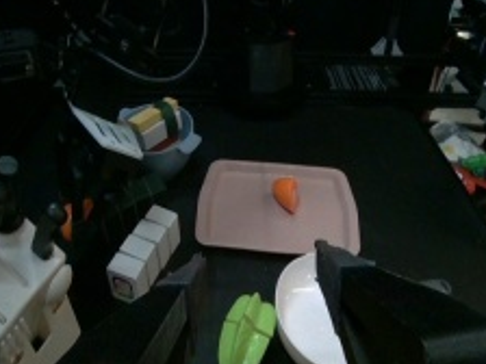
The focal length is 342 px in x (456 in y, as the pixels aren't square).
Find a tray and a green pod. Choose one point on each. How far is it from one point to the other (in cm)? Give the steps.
Tray: pixel (237, 213), depth: about 52.0 cm
Green pod: pixel (248, 338), depth: about 34.5 cm
Difference in the image plane: about 9.7 cm
Depth difference = 52.0 - 34.5 = 17.5 cm
Distance = sqrt(difference in the image plane^2 + depth difference^2) = sqrt(9.7^2 + 17.5^2) = 20.0 cm
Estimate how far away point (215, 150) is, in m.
0.623
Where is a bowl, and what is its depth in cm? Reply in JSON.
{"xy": [313, 299], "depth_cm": 41.1}
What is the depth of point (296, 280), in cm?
41.9
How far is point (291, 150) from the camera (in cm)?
63.3
